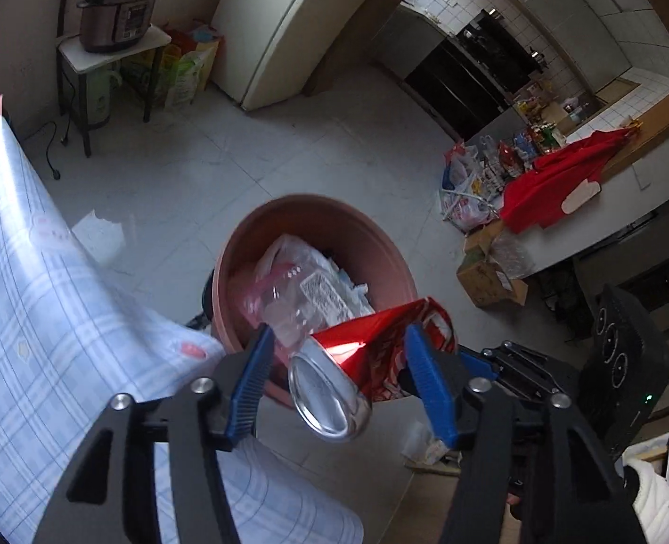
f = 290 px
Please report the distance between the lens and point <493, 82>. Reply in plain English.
1.97 m or so.
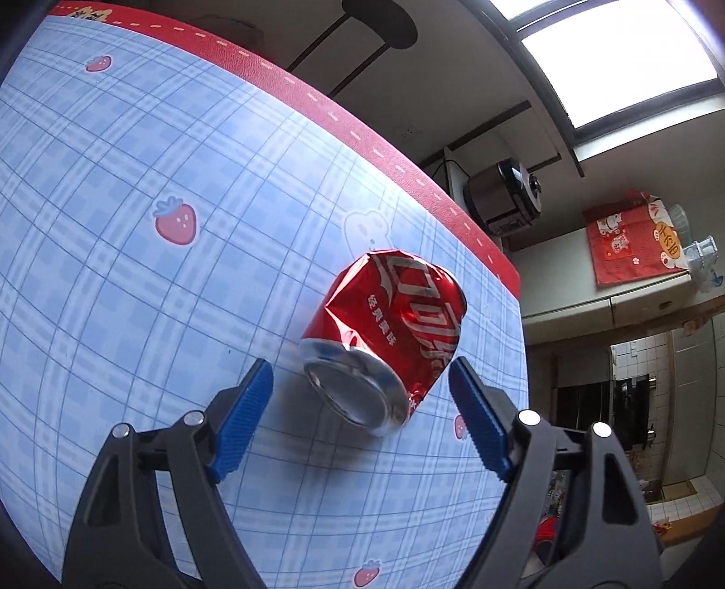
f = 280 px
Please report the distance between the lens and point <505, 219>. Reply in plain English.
0.91 m or so.
